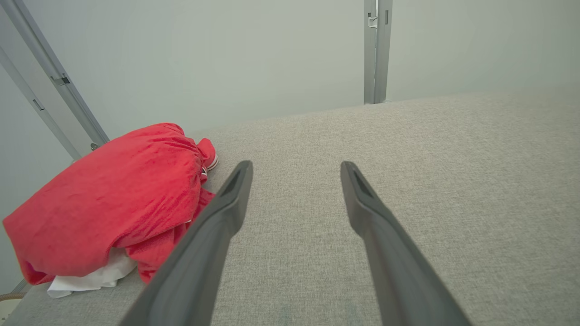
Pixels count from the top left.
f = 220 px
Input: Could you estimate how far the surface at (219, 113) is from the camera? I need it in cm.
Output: The camera is separated from the surface at (219, 113) by 78.3 centimeters.
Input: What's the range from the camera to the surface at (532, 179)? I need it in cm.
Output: From the lens, the surface at (532, 179) is about 20.7 centimeters away.
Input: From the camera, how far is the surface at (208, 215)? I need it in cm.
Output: Relative to the camera, the surface at (208, 215) sits at a depth of 7.3 centimeters.
